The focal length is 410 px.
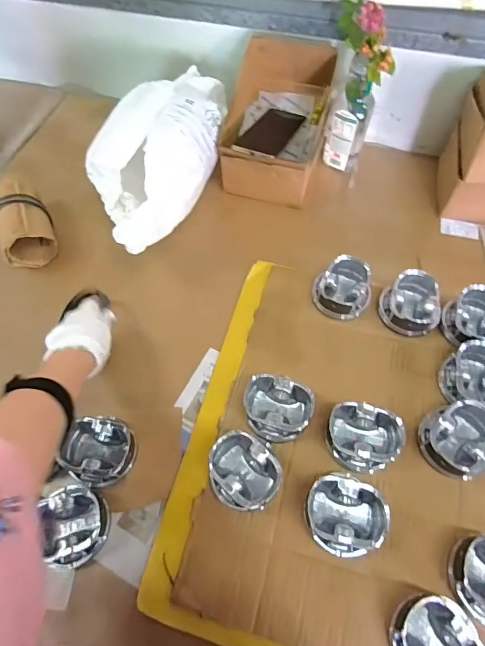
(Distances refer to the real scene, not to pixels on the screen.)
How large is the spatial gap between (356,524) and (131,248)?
0.446 meters

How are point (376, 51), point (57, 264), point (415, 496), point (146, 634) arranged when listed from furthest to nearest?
1. point (57, 264)
2. point (376, 51)
3. point (415, 496)
4. point (146, 634)

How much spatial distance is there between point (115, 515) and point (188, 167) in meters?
0.480

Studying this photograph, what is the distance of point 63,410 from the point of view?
407 millimetres

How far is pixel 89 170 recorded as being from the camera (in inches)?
24.32

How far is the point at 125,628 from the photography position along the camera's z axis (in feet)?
1.455

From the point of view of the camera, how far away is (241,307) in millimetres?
630

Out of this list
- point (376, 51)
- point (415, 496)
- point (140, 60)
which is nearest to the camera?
point (415, 496)

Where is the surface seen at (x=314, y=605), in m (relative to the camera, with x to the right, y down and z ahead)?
(0.077, 0.303, 0.448)

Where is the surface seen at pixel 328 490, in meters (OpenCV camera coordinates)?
(0.101, 0.196, 0.486)

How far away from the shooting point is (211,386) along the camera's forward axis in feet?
1.881

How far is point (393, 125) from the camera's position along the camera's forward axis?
73.5cm

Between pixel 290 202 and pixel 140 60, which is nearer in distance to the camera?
pixel 290 202

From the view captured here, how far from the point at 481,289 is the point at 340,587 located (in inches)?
16.27

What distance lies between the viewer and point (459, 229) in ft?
2.268

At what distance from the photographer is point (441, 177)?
0.714 meters

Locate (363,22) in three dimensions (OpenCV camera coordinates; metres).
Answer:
(0.158, -0.394, 0.527)

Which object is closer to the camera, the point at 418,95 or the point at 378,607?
the point at 378,607

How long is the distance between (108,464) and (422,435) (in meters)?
0.389

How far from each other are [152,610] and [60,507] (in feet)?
0.490

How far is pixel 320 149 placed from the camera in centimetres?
75.2

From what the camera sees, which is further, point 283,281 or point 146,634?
point 283,281

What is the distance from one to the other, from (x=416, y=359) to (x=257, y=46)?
56.8cm
